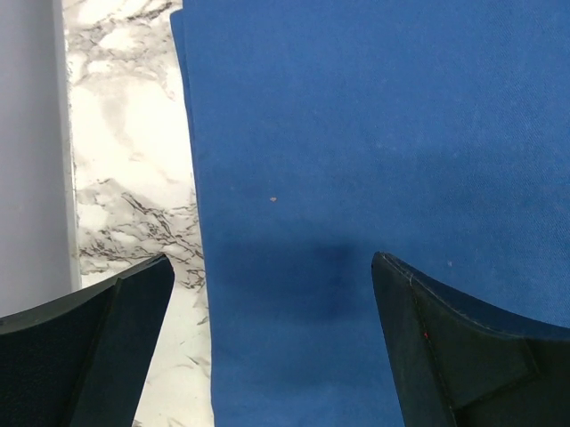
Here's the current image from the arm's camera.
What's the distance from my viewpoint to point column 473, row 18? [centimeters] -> 16.7cm
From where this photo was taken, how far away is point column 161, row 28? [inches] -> 8.1in
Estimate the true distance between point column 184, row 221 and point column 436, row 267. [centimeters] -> 14.5cm
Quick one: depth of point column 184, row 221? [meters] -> 0.212m
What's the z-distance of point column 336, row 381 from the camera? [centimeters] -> 19.0cm
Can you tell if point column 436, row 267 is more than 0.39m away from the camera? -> no
